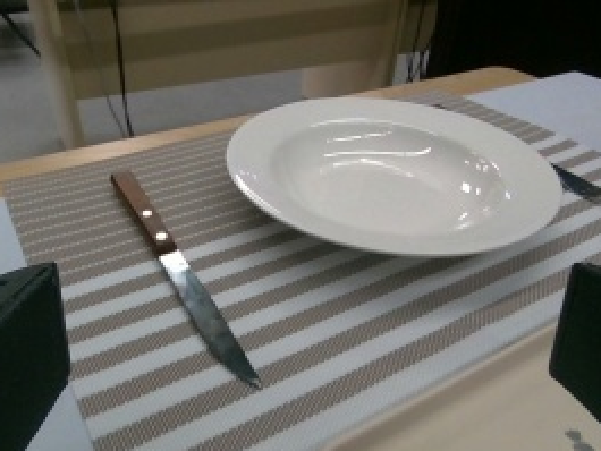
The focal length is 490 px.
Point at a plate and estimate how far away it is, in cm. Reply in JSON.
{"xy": [398, 177], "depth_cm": 37.1}
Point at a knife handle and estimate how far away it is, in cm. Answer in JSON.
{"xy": [130, 191], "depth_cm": 33.5}
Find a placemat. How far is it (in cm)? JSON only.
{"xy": [357, 322], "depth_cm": 25.8}
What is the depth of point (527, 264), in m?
0.299
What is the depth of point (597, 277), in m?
0.086
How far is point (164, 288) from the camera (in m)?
0.276
